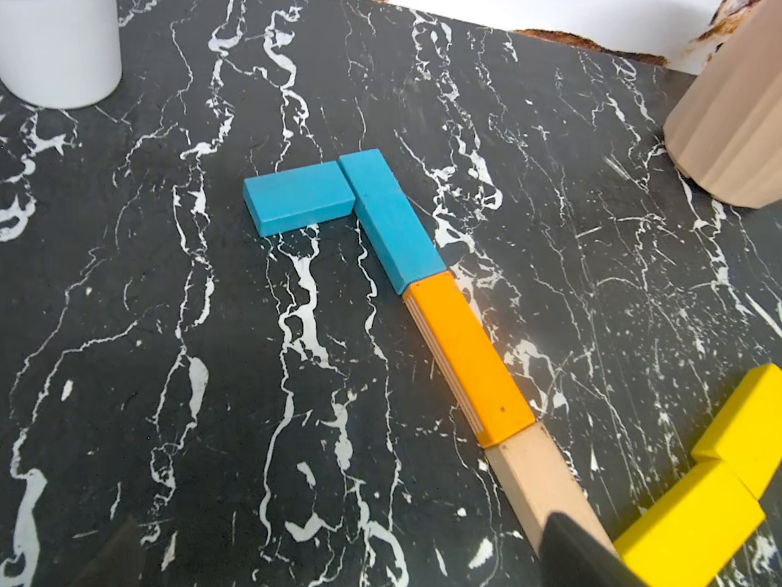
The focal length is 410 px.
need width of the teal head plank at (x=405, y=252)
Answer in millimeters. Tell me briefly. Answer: 32 mm
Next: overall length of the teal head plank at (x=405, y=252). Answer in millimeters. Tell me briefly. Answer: It's 88 mm long.
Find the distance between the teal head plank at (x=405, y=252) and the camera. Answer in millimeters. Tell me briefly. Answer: Estimated at 237 mm.
